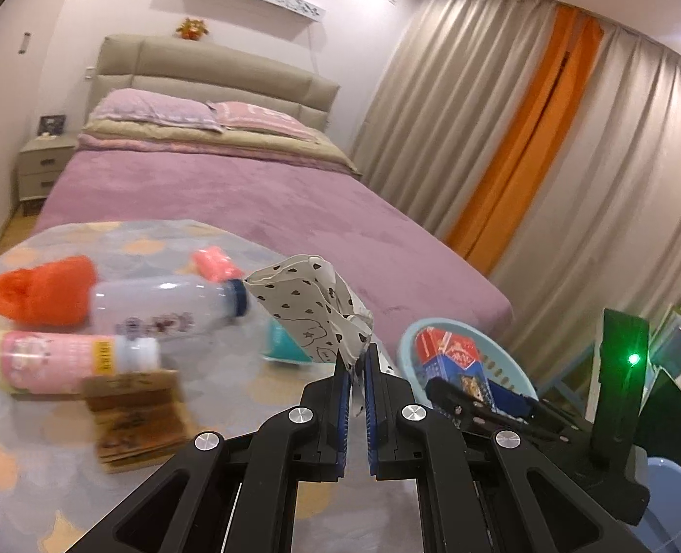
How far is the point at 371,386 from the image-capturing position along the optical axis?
0.312ft

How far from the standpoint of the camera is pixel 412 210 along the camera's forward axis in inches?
86.91

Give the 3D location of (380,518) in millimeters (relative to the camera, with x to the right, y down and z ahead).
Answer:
(29, 199, 187)

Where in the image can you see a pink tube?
(64, 361)

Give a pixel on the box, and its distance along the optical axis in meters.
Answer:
(449,361), 0.215 meters

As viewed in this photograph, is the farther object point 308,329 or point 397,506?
point 397,506

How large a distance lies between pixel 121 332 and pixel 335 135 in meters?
2.729

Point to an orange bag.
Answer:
[40,290]

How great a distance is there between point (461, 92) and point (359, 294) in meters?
1.891

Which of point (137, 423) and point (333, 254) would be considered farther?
point (333, 254)

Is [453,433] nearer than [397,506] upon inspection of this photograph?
Yes

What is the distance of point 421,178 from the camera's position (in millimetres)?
2141

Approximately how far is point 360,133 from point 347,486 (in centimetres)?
287.9

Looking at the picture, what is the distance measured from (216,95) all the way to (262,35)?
62.8 cm

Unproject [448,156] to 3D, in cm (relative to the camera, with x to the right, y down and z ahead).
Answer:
(76.5, -86.8, 194.9)

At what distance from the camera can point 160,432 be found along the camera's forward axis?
0.169 metres

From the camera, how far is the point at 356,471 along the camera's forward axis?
0.220 m

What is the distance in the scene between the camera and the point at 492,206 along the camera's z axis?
173.8 centimetres

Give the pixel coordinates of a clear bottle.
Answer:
(162, 305)

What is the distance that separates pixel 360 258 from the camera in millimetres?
981

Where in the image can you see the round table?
(40, 447)

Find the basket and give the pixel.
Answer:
(418, 334)

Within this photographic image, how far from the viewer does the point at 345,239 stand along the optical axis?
3.454 feet
